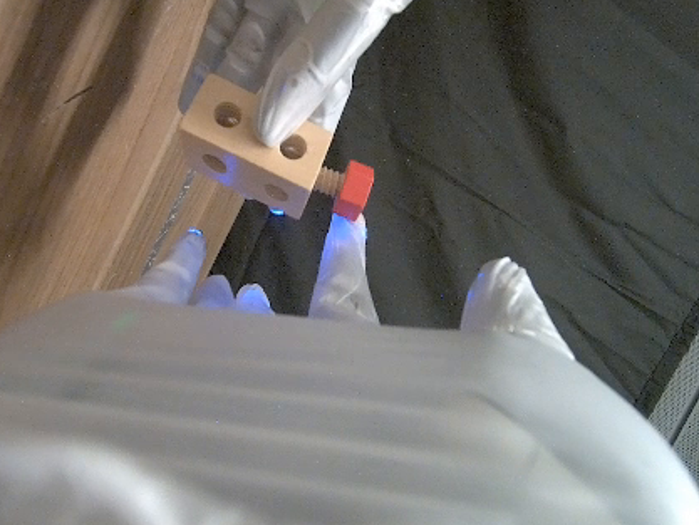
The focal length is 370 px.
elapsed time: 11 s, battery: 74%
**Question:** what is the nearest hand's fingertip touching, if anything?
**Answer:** one of its fingertips looks to be touching the red head of the bolt.

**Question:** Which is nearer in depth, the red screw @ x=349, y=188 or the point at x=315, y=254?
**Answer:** red screw @ x=349, y=188

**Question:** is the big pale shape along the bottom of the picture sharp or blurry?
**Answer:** blurry

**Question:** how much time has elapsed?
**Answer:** 11 s

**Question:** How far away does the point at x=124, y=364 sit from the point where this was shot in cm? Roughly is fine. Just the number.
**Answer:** 6

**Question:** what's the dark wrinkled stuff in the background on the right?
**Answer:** black fabric

